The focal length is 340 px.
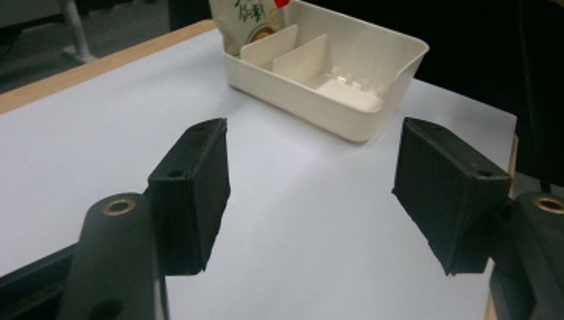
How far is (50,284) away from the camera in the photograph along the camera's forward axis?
68 millimetres

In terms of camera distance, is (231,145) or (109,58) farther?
(109,58)

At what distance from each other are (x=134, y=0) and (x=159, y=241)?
2802 millimetres

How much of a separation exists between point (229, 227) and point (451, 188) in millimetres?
237

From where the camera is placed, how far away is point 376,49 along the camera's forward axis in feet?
1.458

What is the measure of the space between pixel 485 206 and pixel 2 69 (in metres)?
2.153

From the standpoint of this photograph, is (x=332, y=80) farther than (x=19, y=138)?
Yes

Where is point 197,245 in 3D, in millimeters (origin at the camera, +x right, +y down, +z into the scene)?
(-20, 20, 80)

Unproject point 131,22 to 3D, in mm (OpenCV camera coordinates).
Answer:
(-988, -903, 2240)

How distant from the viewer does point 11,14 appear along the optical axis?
1476 mm

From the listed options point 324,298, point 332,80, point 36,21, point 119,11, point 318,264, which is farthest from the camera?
point 119,11

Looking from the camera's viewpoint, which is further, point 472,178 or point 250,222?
point 250,222

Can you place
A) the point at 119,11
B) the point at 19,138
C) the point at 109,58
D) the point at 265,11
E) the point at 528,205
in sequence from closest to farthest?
the point at 528,205
the point at 19,138
the point at 265,11
the point at 109,58
the point at 119,11

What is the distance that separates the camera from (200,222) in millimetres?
81

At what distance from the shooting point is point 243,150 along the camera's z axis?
0.372 metres

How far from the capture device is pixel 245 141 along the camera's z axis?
384 mm

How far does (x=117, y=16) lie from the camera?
2289mm

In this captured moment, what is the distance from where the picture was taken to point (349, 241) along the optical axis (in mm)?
296

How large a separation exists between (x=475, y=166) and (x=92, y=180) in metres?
0.330

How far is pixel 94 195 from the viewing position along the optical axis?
0.308 meters

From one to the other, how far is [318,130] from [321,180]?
84 millimetres

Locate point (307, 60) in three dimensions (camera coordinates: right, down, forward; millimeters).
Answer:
(35, -136, 462)

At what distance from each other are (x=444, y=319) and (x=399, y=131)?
0.234 m
